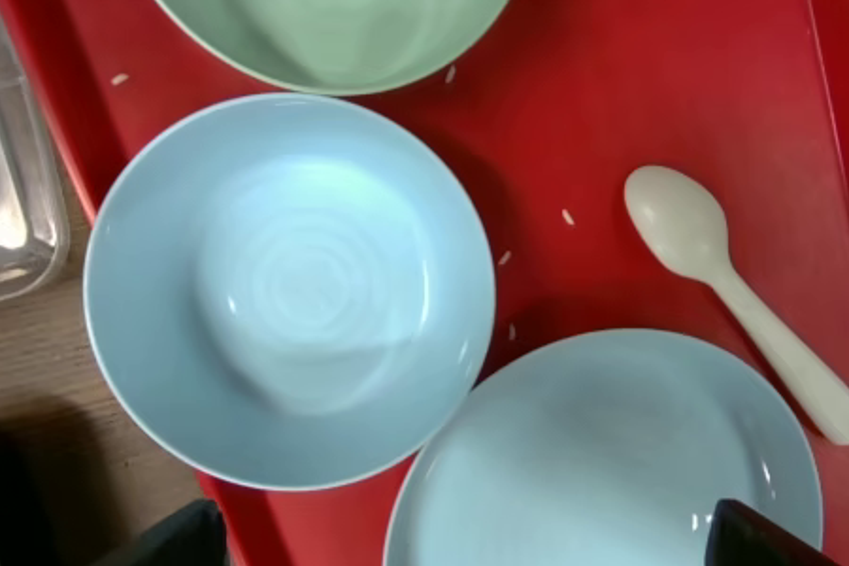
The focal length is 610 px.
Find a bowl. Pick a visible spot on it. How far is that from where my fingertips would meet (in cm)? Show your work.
Where the fingertips would meet: at (466, 531), depth: about 9.5 cm
Bowl: at (289, 263), depth: about 22.4 cm
Forward = object depth - fingertip depth = 22.4 - 9.5 = 12.9 cm
Right of the fingertips: about -6.6 cm
Down from the fingertips: about -5.3 cm
Total distance = sqrt(forward^2 + right^2 + down^2) = sqrt(12.9^2 + (-6.6)^2 + (-5.3)^2) = 15.4 cm
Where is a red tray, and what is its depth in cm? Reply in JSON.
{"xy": [700, 74], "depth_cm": 24.4}
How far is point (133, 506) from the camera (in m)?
0.230
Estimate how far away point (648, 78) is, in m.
0.240
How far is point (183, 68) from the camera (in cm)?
21.1
